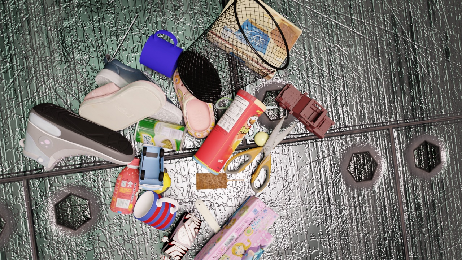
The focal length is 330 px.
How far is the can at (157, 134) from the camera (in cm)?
83.8
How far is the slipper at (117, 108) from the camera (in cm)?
77.0
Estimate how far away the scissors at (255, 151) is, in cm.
87.7
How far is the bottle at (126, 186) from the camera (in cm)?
83.2
